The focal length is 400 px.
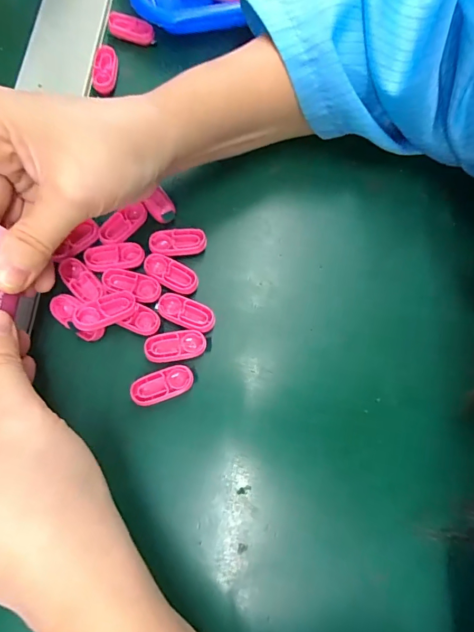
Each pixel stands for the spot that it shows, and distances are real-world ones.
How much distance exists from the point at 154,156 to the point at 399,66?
0.475 ft

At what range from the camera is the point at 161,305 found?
234mm

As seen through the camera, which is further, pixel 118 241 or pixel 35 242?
pixel 118 241

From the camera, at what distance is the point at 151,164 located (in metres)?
0.19

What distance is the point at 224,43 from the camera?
30.3 cm

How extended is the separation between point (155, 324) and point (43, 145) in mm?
104

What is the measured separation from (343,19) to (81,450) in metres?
0.25

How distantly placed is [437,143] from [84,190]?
0.687 ft

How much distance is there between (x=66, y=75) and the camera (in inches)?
12.48

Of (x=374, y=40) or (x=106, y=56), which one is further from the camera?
(x=106, y=56)

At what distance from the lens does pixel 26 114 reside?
170 millimetres

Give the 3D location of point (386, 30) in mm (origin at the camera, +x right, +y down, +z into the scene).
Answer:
(81, -155, 216)

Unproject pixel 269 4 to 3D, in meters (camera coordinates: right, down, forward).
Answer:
(0.018, -0.174, 0.223)

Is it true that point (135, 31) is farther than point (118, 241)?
Yes

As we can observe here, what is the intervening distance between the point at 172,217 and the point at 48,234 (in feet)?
0.30

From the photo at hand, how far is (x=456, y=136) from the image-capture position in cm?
23.7

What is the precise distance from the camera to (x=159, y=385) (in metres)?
0.22

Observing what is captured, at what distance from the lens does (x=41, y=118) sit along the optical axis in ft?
0.56

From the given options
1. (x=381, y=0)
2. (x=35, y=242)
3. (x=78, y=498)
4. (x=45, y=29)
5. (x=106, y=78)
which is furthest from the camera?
(x=45, y=29)

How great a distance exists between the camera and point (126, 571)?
0.466 ft

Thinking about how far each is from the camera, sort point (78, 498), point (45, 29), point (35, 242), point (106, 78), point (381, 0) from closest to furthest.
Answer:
point (78, 498)
point (35, 242)
point (381, 0)
point (106, 78)
point (45, 29)

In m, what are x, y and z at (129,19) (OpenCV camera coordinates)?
(-0.079, -0.218, 0.294)
